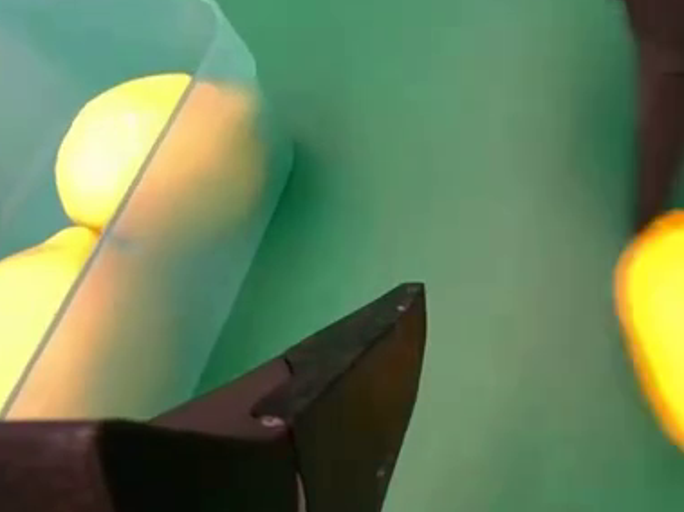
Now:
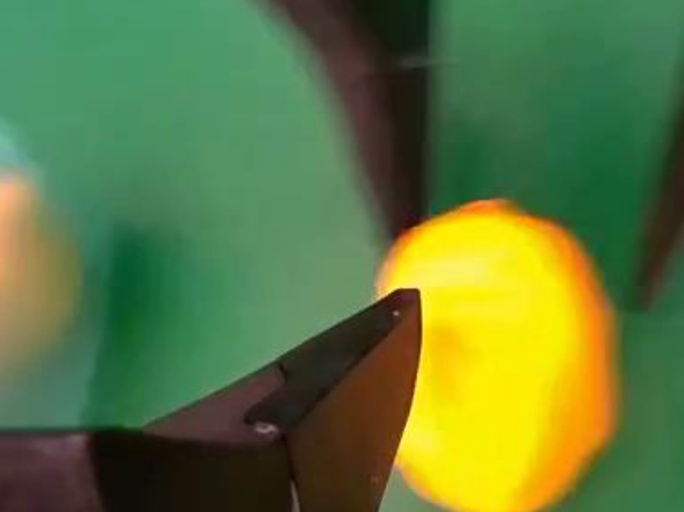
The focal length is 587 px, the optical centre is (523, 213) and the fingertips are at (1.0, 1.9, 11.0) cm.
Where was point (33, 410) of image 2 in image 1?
[183, 310]
